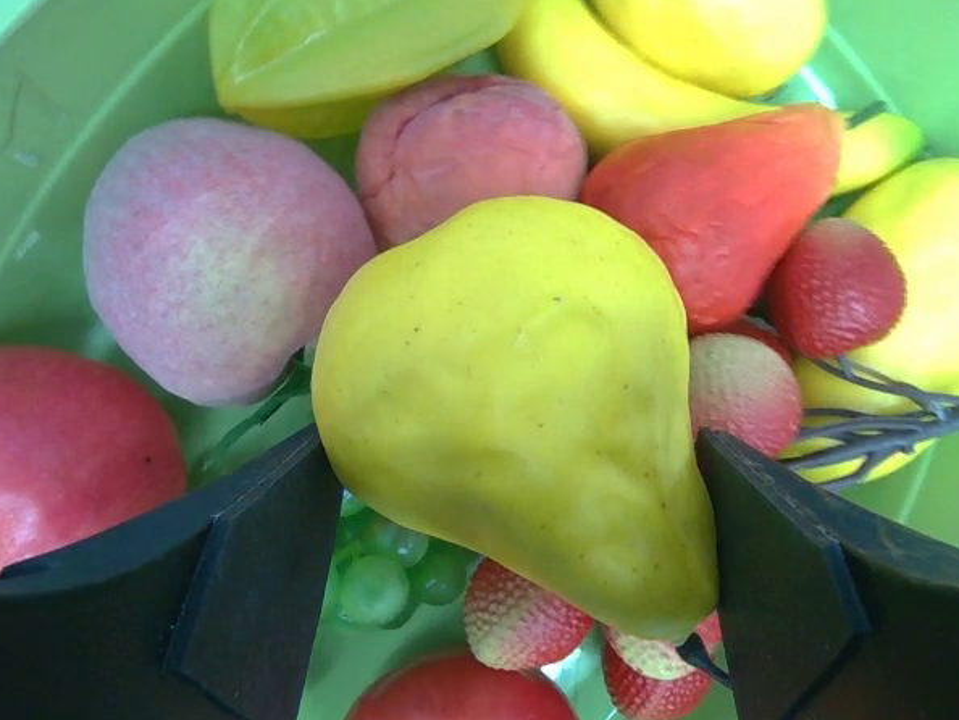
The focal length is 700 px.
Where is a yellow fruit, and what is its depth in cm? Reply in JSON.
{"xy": [502, 373], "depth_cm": 11.1}
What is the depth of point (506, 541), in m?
0.119
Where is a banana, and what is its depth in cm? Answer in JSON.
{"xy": [627, 100], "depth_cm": 20.7}
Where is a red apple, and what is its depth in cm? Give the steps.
Position in the image: (446, 701)
Edges: (359, 698), (565, 698)
Size in the image = 565 - 359 = 206 px
True size ≈ 5.7 cm
Distance = focal length · true size / size in the image = 700 · 5.7 / 206 = 19.4 cm
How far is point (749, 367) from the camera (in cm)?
17.8
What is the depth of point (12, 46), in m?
0.139
